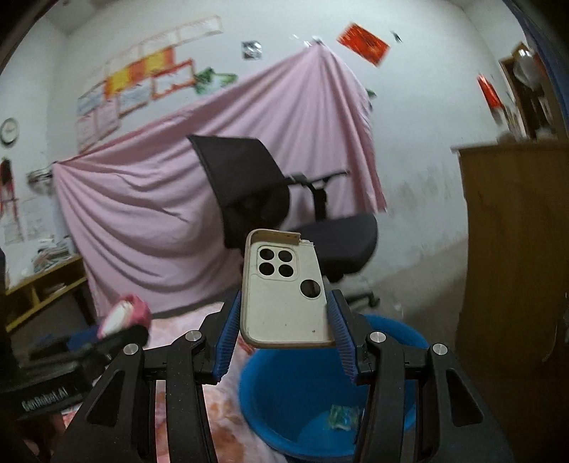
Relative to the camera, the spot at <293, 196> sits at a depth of 107 cm.
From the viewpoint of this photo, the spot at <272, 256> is 13 cm away.
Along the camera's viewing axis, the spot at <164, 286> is 103 cm out.
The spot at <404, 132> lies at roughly 112 cm from the camera.
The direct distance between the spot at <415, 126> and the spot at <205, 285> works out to 163 cm.
